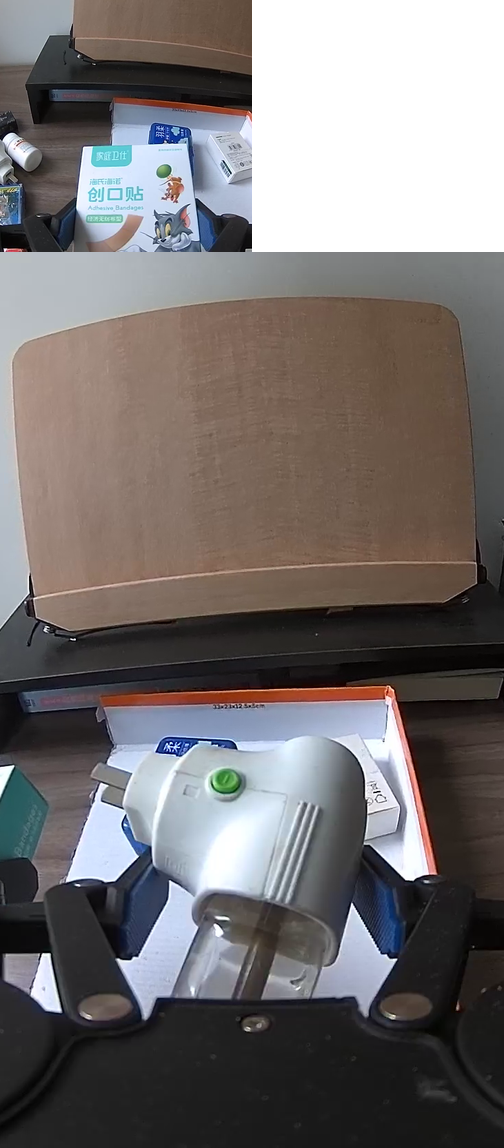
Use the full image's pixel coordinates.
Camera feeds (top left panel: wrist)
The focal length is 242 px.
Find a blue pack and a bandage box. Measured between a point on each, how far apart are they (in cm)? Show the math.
Blue pack: pixel (171, 135), depth: about 32.7 cm
Bandage box: pixel (138, 206), depth: about 12.7 cm
Gap across the image: about 6.8 cm
Depth gap = 32.7 - 12.7 = 20.0 cm
Distance = sqrt(gap across the image^2 + depth gap^2) = sqrt(6.8^2 + 20.0^2) = 21.1 cm
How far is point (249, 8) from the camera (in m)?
0.341
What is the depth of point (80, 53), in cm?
34.3
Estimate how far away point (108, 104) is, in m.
0.413
